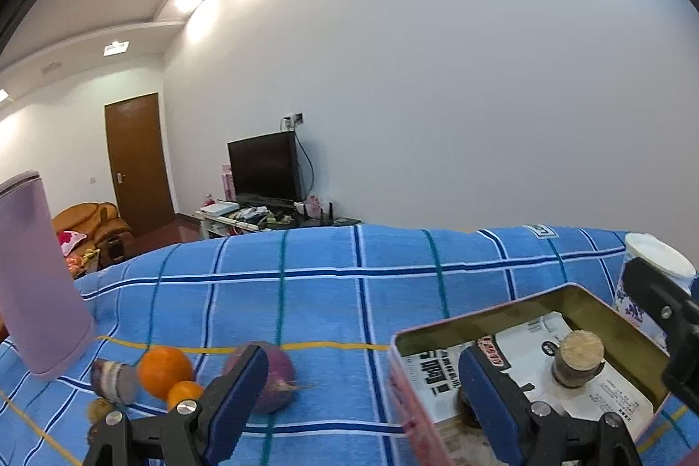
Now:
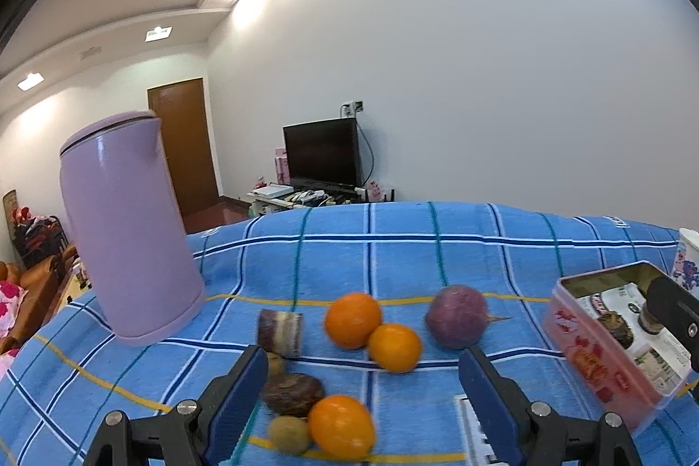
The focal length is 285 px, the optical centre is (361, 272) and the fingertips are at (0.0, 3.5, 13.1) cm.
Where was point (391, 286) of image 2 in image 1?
[225, 333]
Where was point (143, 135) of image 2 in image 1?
[20, 200]
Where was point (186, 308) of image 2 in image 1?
[74, 348]
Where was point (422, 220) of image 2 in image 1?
[270, 254]
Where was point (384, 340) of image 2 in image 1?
[173, 399]
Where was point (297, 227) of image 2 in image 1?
[157, 268]
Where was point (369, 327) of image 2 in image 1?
[168, 383]
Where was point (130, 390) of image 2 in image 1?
[33, 420]
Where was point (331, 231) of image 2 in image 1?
[183, 272]
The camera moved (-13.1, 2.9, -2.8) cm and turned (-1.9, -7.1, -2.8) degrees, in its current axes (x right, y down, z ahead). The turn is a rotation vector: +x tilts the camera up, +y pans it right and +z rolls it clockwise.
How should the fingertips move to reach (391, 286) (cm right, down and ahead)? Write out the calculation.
Same point in image 1: (225, 333)
Lens distortion: too large to triangulate
Depth ~ 28.7 cm
Right of the camera = (x - centre x) * depth / focal length = (391 - 361) * 28.7 / 285 = 3.0 cm
Down from the camera = (y - centre y) * depth / focal length = (286 - 272) * 28.7 / 285 = 1.4 cm
From the fingertips = (right, down, depth) - fingertips = (3.0, 1.4, 28.7) - (0.0, 3.5, 13.1) = (3.0, -2.1, 15.6) cm
Would the fingertips close on that exact spot? no
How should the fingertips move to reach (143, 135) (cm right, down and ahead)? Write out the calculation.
Same point in image 1: (20, 200)
Lens distortion: too large to triangulate
Depth ~ 17.7 cm
Right of the camera ~ -19.7 cm
Down from the camera ~ -12.4 cm
From the fingertips = (right, down, depth) - fingertips = (-19.7, -12.4, 17.7) - (0.0, 3.5, 13.1) = (-19.7, -15.9, 4.6) cm
Would the fingertips close on that exact spot? no
